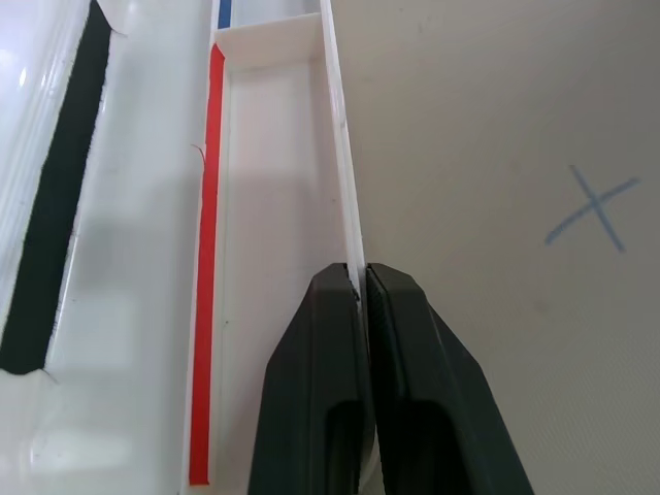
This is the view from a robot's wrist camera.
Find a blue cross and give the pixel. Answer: x=594, y=201
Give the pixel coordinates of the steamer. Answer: Not visible
